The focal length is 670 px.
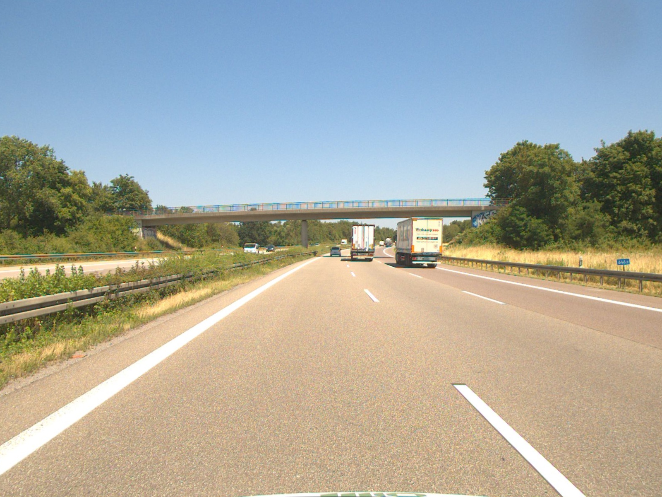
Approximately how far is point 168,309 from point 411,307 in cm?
612

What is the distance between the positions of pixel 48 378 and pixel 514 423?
518 cm

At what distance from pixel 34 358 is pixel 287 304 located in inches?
370

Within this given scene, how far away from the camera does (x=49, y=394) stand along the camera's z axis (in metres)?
6.84

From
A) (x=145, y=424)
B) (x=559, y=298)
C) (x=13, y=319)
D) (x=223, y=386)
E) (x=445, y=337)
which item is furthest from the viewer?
(x=559, y=298)

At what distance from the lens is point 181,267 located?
72.5 ft

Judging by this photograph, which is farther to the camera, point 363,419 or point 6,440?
point 363,419

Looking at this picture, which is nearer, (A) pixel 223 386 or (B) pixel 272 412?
(B) pixel 272 412

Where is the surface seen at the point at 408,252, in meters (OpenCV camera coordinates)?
(6.86, 0.32, 59.45)

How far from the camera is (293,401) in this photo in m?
6.72

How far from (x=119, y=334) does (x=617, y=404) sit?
838cm

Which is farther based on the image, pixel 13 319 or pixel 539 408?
pixel 13 319

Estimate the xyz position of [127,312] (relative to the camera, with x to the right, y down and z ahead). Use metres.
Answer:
(-4.28, 1.27, 14.11)

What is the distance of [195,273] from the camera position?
78.6 feet

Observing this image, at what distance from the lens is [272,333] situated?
11877 millimetres

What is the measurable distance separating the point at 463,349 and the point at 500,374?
2.02 m

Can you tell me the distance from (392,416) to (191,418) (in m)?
1.81

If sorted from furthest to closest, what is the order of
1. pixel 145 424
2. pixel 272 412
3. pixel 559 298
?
1. pixel 559 298
2. pixel 272 412
3. pixel 145 424

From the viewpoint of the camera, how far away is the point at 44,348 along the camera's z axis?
32.7ft

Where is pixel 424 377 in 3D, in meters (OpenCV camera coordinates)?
(1.11, 1.46, 7.92)

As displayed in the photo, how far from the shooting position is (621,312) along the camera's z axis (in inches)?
666

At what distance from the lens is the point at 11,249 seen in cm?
5521

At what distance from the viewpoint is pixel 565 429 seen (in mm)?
5719
